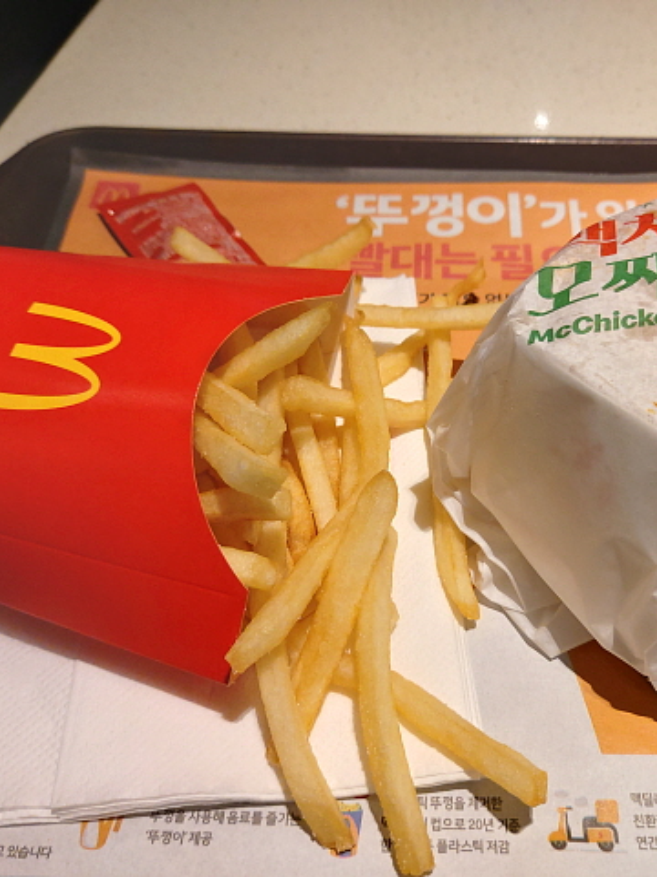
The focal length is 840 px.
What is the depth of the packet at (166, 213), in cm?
29.5
